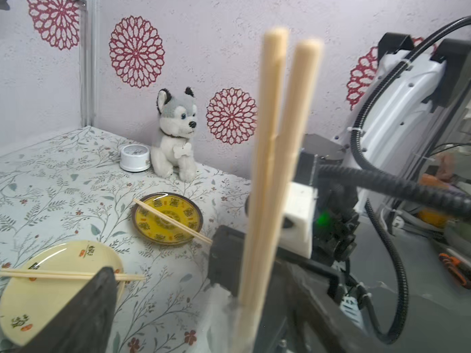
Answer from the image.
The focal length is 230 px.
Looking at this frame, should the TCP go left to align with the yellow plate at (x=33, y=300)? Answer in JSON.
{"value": true}
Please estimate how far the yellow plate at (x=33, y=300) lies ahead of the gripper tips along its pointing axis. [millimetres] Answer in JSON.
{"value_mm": 123}
